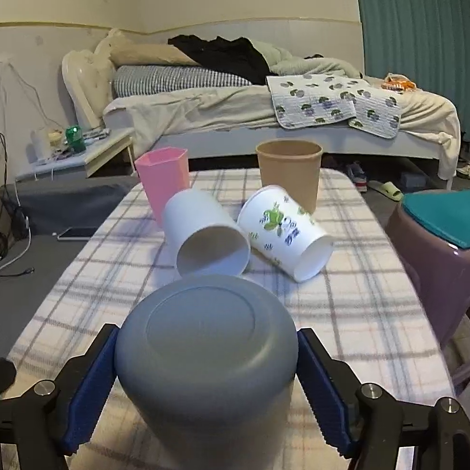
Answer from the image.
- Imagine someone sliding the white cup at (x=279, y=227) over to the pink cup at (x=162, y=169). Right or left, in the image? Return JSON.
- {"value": "left"}
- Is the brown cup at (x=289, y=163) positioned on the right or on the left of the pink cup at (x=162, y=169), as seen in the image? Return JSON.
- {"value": "right"}
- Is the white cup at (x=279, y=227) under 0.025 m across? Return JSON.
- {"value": false}
